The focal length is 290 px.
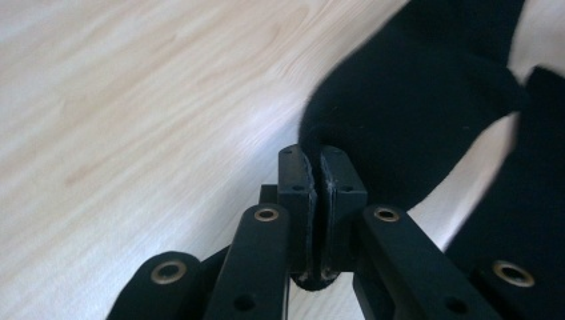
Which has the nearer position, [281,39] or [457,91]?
[457,91]

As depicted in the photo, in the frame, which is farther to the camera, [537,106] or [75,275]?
[537,106]

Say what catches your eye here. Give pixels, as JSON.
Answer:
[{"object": "fabric", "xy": [317, 175]}]

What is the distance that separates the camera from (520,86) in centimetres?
23.0

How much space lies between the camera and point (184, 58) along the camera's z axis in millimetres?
250

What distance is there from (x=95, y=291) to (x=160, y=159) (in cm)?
8.6

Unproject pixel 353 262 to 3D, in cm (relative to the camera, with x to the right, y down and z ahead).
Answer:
(2.1, 3.0, 8.4)

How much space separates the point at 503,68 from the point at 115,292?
31.8 cm

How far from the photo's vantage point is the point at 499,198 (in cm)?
19.2

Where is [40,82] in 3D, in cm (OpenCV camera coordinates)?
(-19.5, -6.3, 23.1)

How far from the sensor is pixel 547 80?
23.8 cm

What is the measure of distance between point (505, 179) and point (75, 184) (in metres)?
0.292

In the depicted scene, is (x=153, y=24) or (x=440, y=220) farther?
(x=153, y=24)

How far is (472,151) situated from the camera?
0.697ft

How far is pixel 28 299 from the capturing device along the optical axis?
0.156m

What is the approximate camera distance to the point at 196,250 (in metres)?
0.172

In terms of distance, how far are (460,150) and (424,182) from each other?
4.9cm

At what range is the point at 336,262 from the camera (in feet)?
0.280
